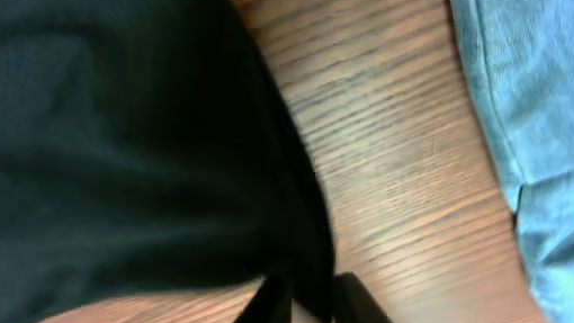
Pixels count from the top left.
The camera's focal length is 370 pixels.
[request] What's the camera's distance to pixel x=242, y=63?
(a) 2.0 inches (b) 5.3 inches (c) 3.2 inches (d) 1.2 inches
[reply] b
[request] Tell me how far it is between pixel x=242, y=63 and pixel x=164, y=83.
(a) 2.1 inches (b) 1.2 inches
[reply] b
[request] I need to know which is nearer the camera, pixel x=50, y=135 or pixel x=168, y=3.
(a) pixel x=50, y=135 (b) pixel x=168, y=3
[reply] b
[request] How far is pixel x=50, y=135 located from pixel x=407, y=134?
(a) 3.8 inches (b) 9.0 inches (c) 5.8 inches (d) 14.0 inches
[reply] c
[request] Find the distance between pixel x=367, y=106 and the camera.
(a) 5.8 inches (b) 8.4 inches
[reply] a
[request] Is pixel x=326, y=52 in front of pixel x=407, y=134, as seen from the camera?
(a) Yes (b) No
[reply] a
